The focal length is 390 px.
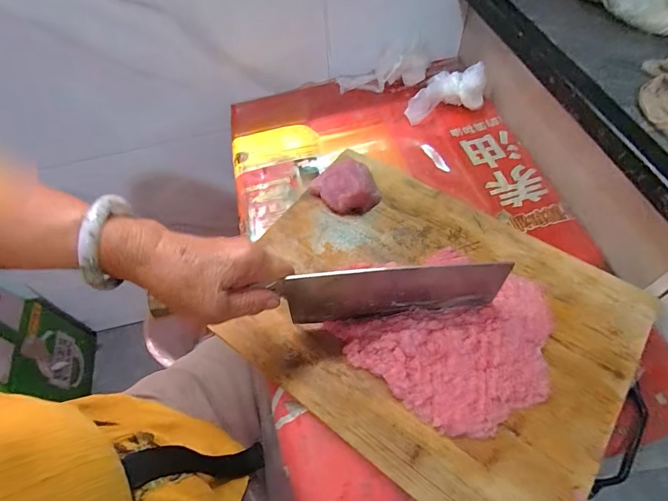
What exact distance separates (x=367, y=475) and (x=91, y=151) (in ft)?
2.130

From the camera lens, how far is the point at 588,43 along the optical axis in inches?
17.34

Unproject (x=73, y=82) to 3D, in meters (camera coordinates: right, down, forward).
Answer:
(-0.374, -0.241, 0.562)

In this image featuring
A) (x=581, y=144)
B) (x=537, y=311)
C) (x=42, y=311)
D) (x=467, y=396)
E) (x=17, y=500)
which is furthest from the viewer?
(x=42, y=311)

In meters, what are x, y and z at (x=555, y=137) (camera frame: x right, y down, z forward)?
(0.301, -0.154, 0.532)

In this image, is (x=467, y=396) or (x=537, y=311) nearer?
(x=467, y=396)

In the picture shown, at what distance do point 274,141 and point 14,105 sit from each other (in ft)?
1.238

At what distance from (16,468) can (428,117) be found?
0.586 m

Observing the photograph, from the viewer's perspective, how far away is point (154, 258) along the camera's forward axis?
28.5cm

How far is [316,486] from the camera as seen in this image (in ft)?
1.167

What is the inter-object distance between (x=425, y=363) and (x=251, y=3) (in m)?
0.537

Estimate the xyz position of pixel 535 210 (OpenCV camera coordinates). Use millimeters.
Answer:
(251, -50, 487)

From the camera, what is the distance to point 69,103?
58.8 cm

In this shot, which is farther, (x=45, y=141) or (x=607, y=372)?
(x=45, y=141)

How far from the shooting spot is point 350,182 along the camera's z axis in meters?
0.486

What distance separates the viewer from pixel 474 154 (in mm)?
547

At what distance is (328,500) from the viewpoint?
348mm

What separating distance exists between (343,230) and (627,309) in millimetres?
306

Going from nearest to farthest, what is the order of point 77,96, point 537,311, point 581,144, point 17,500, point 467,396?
point 17,500 < point 467,396 < point 537,311 < point 581,144 < point 77,96

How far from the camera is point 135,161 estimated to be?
2.270 ft

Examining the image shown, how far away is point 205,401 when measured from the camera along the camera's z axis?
1.677ft

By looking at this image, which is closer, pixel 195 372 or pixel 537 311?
pixel 537 311

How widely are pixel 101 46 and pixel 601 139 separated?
24.31 inches
